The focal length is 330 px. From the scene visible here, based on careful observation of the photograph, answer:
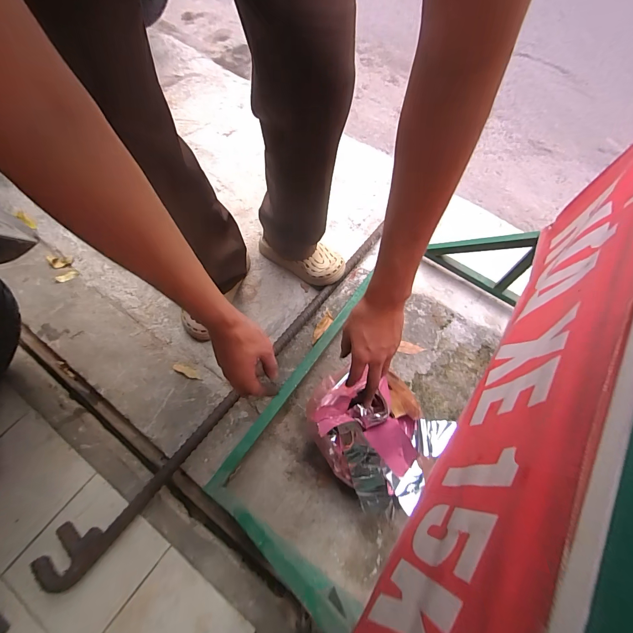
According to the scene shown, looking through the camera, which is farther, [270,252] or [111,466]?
[270,252]

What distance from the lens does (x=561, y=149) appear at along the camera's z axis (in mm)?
1244

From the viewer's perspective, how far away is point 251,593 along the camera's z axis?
558 millimetres

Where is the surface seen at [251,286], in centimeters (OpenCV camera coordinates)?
(-17.2, -8.0, 86.6)

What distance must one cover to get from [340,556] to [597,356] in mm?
557

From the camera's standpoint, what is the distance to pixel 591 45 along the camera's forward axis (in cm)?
142.6

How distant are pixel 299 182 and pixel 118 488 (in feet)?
2.127

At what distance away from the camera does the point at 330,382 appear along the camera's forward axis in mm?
612

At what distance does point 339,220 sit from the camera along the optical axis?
97.6 cm

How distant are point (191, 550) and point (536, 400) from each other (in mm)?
592

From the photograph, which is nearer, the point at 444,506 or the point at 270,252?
the point at 444,506

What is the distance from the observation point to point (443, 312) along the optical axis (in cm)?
84.0

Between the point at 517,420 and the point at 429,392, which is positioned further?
the point at 429,392

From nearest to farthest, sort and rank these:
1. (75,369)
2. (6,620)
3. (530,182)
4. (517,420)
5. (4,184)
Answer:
(517,420) < (6,620) < (75,369) < (4,184) < (530,182)

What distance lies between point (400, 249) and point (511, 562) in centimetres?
29.1

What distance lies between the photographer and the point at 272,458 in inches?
27.20

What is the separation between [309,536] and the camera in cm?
61.9

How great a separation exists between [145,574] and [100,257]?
0.719m

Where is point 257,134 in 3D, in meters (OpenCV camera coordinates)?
(-0.204, -0.630, 1.142)

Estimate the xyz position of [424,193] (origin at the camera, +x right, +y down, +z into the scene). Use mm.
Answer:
(111, -127, 339)

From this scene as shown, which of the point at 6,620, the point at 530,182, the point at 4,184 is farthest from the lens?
the point at 530,182

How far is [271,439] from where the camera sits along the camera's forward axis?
2.335 feet

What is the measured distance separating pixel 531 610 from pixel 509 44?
376 mm
